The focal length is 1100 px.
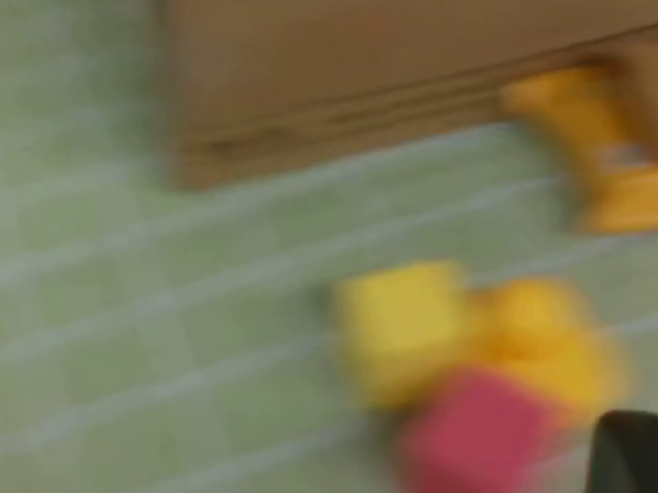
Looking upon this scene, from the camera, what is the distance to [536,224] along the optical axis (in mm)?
466

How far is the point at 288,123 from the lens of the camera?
465mm

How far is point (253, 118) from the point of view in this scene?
17.98 inches

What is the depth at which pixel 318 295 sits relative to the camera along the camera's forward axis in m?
0.43

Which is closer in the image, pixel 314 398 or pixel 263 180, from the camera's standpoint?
pixel 314 398

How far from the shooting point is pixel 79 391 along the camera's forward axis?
1.302ft

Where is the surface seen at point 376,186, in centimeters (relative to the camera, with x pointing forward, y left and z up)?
(47.6, -2.0, 2.6)

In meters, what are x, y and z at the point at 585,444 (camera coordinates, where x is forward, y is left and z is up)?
(0.398, -0.089, -0.069)

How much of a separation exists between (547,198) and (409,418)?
12.9 centimetres

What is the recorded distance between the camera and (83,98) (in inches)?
19.87

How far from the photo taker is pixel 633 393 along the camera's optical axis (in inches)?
16.32

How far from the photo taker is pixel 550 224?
467 millimetres

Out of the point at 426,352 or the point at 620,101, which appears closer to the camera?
the point at 426,352

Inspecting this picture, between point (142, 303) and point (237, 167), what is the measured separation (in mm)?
82

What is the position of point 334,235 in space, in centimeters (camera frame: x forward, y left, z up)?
(45.5, -0.2, 0.5)

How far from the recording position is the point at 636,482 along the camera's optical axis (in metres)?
0.10

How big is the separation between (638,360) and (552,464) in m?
0.06

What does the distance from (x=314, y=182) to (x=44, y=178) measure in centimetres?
11.6

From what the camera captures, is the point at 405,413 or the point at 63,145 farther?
the point at 63,145

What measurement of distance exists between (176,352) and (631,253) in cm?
18.7

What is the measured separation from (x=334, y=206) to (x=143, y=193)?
0.266 feet
